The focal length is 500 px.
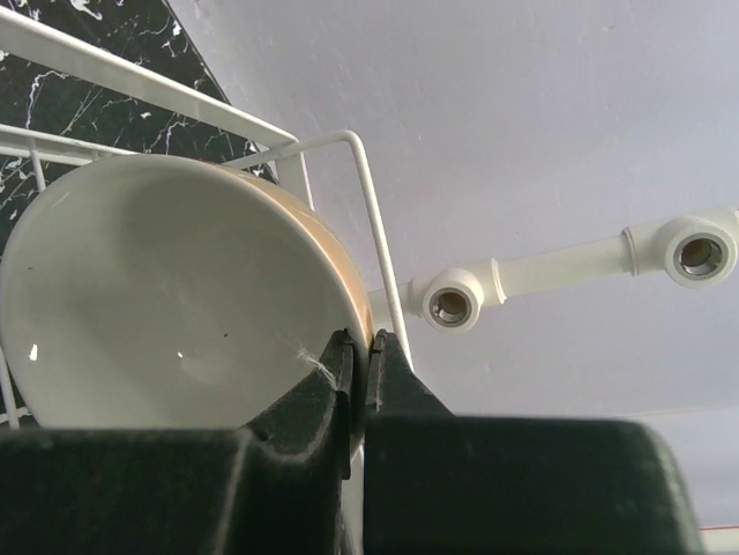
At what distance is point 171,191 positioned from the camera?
0.149 meters

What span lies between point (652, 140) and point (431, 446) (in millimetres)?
482

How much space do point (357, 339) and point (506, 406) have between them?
68.8cm

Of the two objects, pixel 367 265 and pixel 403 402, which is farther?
pixel 367 265

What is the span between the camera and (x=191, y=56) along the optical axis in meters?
0.360

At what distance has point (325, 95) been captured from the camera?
1.370 ft

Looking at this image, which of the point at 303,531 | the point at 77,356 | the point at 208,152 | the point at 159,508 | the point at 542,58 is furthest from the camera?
the point at 542,58

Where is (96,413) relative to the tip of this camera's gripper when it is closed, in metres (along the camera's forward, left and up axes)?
(0.020, 0.090, -0.026)

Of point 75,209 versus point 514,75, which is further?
point 514,75

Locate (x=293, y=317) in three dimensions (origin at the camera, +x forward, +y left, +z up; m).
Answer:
(0.174, 0.026, -0.014)

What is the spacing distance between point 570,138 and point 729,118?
0.425 ft

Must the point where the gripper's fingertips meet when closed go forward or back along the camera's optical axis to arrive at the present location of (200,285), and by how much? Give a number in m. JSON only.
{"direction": "forward", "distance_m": 0.028}

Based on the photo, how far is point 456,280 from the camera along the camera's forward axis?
32.9 cm

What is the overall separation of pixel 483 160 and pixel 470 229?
0.269ft

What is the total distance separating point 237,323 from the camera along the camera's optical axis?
0.597 feet

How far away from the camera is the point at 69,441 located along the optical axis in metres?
0.034

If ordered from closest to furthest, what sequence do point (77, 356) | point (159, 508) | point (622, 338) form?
point (159, 508) → point (77, 356) → point (622, 338)

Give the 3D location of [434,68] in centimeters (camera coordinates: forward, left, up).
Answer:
(39.7, -5.2, 16.6)

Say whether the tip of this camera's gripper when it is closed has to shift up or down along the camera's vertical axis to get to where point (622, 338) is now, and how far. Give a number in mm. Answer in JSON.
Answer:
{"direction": "down", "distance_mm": 59}

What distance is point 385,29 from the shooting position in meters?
0.379

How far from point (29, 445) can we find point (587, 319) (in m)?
0.638

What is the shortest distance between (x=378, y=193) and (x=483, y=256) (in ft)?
0.452

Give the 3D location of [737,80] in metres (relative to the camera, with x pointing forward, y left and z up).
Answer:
(0.384, -0.294, 0.157)

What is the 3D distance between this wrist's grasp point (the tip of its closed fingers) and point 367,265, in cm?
39.8

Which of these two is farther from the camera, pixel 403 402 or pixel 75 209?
pixel 75 209

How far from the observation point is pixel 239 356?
7.26 inches

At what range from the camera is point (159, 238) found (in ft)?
0.540
